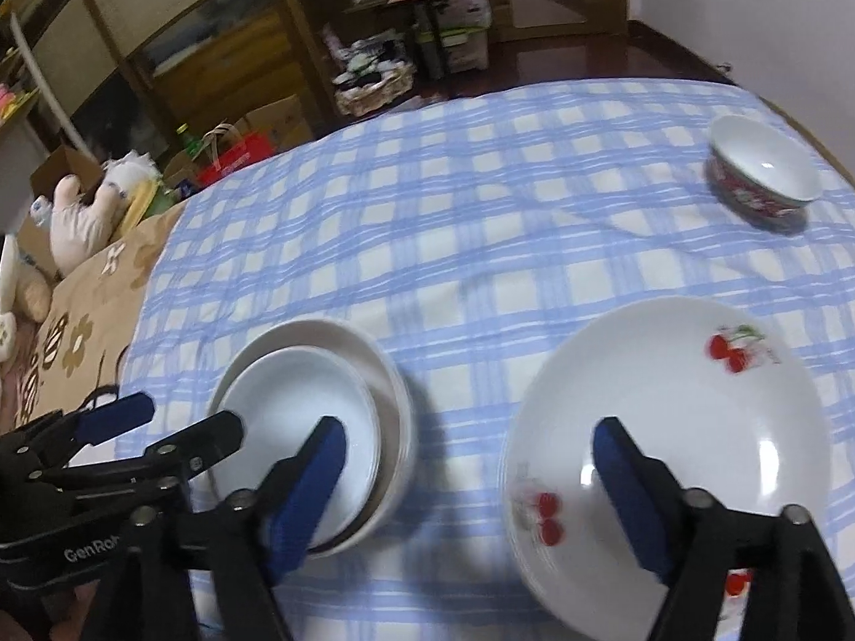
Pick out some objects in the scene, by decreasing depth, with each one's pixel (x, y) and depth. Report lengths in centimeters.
1. plastic storage bin: [466, 49], 125.1 cm
2. wicker basket: [378, 95], 105.8 cm
3. cardboard box: [283, 121], 96.2 cm
4. green bottle: [192, 145], 88.8 cm
5. cardboard box: [181, 169], 84.9 cm
6. red gift bag: [251, 148], 84.5 cm
7. small floral bowl: [755, 166], 25.9 cm
8. white bowl: [280, 398], 20.4 cm
9. white bowl: [387, 388], 18.4 cm

